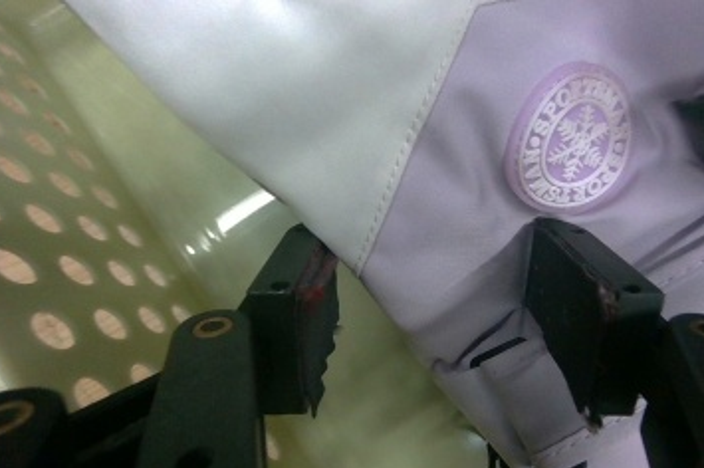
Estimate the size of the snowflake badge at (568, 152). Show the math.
Real size ~ 2.8 cm
Endpoints: (568, 64), (568, 211)
Size in pixels = 211 - 64 = 147 px
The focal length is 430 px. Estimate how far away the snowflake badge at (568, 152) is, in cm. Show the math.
Depth = focal length * real size / size in pixels = 430 * 2.8 / 147 = 8.2 cm
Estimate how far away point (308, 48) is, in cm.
6.7
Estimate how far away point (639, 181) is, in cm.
8.8
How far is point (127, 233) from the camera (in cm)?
13.1
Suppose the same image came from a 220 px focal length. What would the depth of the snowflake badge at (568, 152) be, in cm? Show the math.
Depth = focal length * real size / size in pixels = 220 * 2.8 / 147 = 4.2 cm
